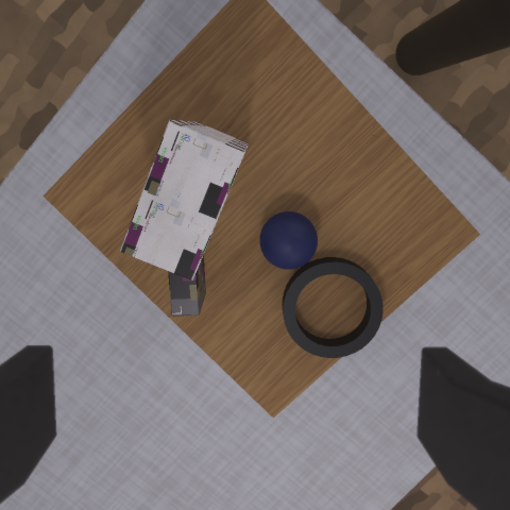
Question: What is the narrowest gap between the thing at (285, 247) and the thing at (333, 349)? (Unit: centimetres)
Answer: 0.8

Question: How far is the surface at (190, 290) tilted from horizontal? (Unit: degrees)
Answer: 1

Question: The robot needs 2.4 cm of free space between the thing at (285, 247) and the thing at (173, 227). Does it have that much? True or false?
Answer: true

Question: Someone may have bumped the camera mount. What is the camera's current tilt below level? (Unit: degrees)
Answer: 78

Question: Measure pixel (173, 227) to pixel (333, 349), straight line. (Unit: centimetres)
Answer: 27.0

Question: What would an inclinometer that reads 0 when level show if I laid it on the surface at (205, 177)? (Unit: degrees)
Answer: 0

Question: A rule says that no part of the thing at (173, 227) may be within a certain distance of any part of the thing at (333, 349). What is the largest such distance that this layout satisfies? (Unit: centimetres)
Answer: 9.3

